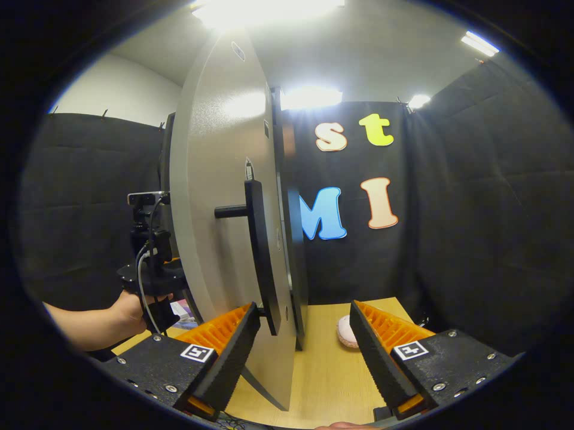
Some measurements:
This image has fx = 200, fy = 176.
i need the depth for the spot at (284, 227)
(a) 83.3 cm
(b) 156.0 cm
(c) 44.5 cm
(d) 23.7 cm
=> c
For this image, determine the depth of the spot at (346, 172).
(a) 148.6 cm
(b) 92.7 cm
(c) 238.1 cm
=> b
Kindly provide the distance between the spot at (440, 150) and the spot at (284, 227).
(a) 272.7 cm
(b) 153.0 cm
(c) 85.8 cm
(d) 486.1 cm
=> c
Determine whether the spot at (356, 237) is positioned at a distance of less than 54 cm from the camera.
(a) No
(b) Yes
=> a
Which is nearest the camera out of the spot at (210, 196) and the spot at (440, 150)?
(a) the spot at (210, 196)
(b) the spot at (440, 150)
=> a
